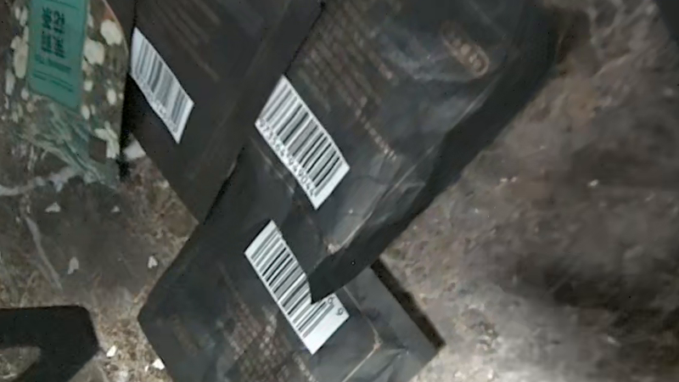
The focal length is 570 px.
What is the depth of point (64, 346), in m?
0.159
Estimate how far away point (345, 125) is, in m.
0.156
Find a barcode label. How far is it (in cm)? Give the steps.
Pixel: (314, 317)
Edge pixels: (260, 233), (330, 334)
Size in the image = √((330 - 260)² + (334 - 233)²) = 123 px
Physical size ≈ 3.5 cm
Depth = focal length × physical size / size in the image = 570 × 3.5 / 123 = 16.2 cm
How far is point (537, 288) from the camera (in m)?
0.135
